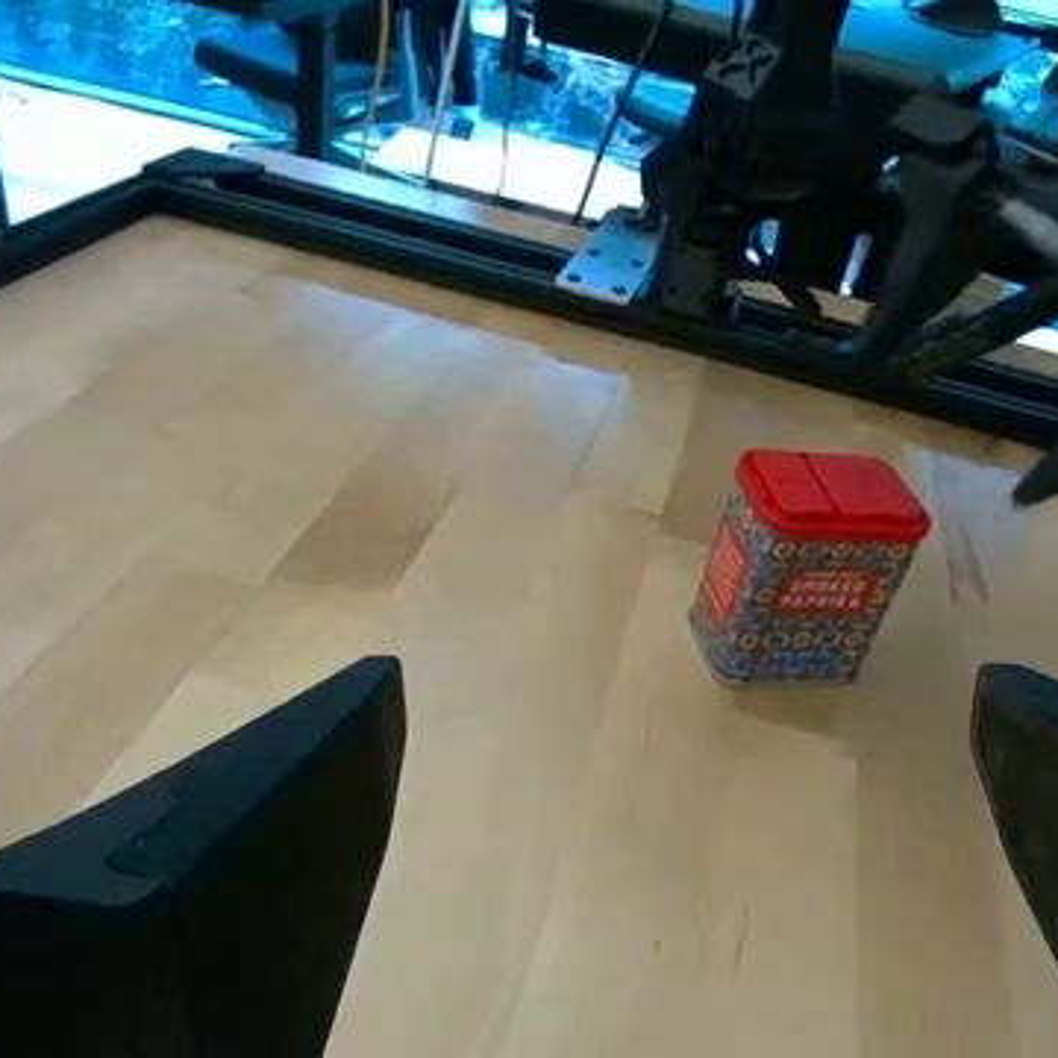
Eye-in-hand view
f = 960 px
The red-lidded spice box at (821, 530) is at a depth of 0.326 meters.
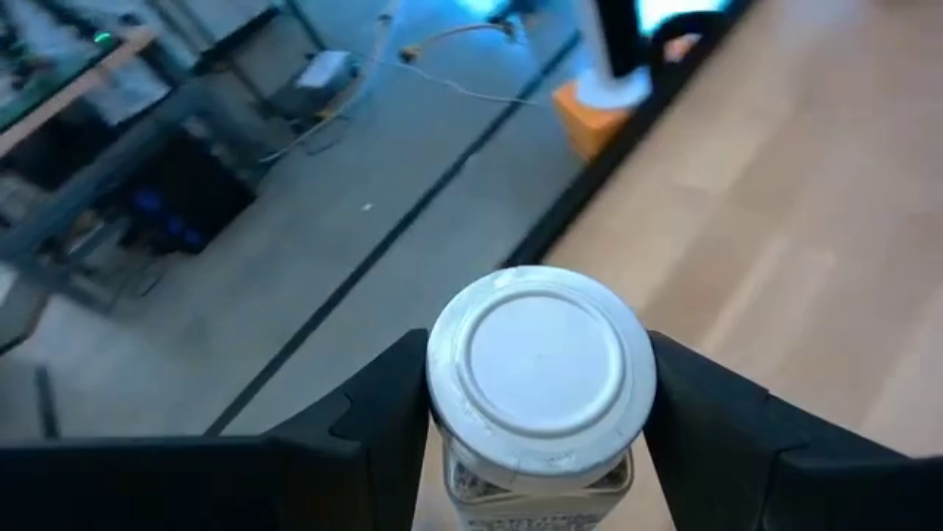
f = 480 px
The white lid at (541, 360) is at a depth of 0.091 meters.
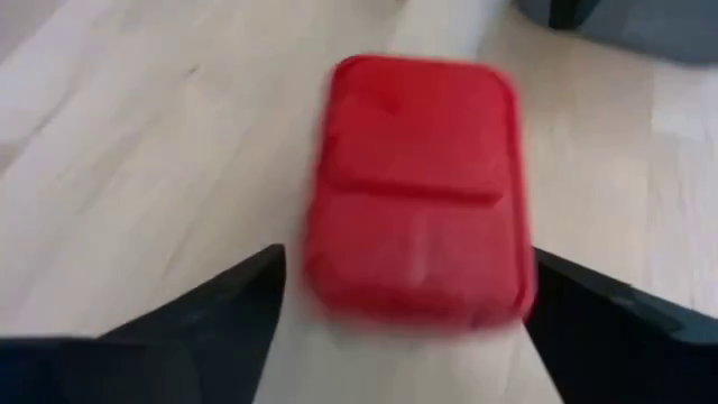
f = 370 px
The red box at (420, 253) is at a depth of 0.070 meters.
